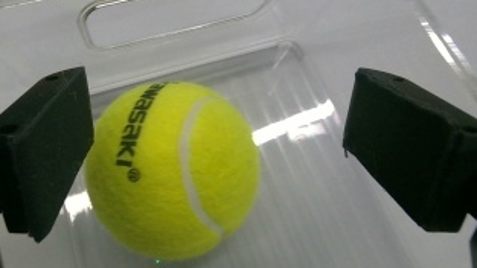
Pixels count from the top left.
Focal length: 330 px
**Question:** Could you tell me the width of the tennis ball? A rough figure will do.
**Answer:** 62 mm, roughly.

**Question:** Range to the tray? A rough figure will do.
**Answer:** The tray sits about 206 mm away.

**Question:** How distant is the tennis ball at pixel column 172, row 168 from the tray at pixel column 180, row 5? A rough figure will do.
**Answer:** ~130 mm

